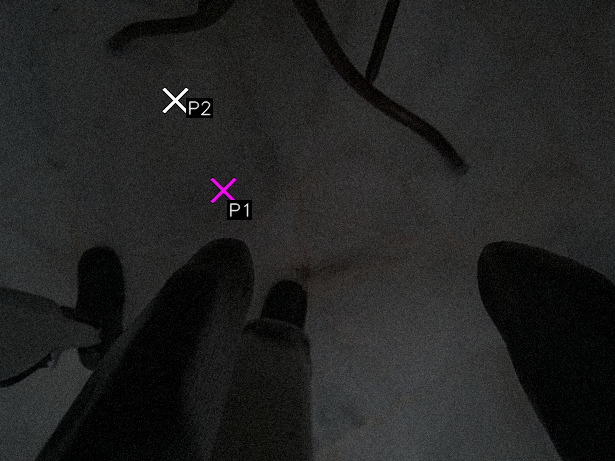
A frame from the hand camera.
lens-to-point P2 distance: 65.9 centimetres.
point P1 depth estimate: 65.0 centimetres.
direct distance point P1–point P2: 17.7 centimetres.
